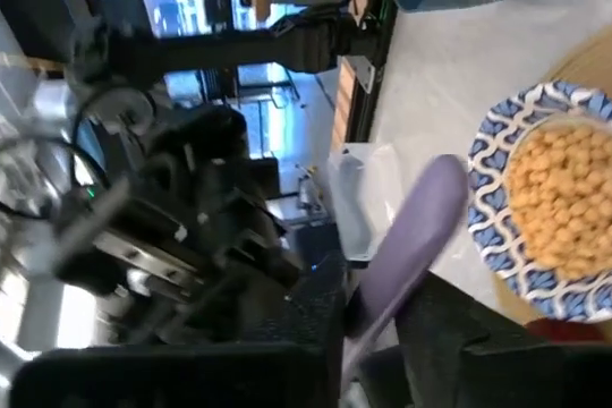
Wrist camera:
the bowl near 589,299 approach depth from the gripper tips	5.2in
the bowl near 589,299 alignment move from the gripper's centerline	Right 7.0in and down 3.9in
